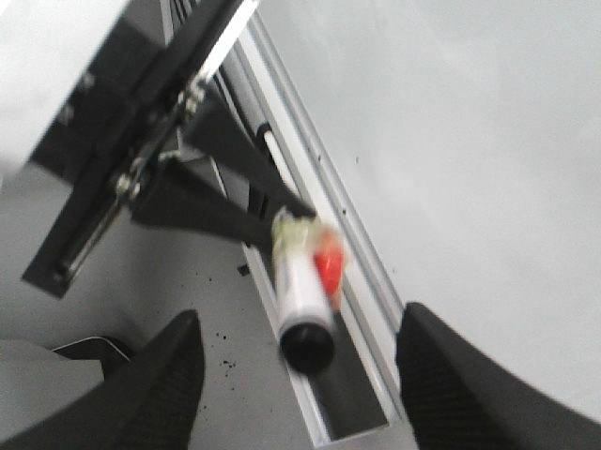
Query: For my depth test, please say which of the spot at x=175, y=381 and the spot at x=486, y=114 is the farther object.
Result: spot at x=486, y=114
Query: Distance, the spot at x=560, y=306 to the point @ x=301, y=300? I need it in inches. Round it.
Result: 4
Query: Camera distance of the spot at x=560, y=306? I need it in inches. Round it.
Result: 7
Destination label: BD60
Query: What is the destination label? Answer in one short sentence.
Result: The destination label is BD60.
Query: Camera-to-point @ x=301, y=300 range? I need it in inches. Round it.
Result: 5
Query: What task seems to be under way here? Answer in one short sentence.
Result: A gripper seems to be handling or reaching for a small object beside a pale panel.
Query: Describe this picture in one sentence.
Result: A blurry close-up shows a small white object with a black end and a bit of red beside it, near dark mechanical parts and a large pale panel with a light-coloured edge.
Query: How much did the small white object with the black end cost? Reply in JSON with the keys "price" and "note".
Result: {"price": null, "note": "The price can't be told from the photo."}
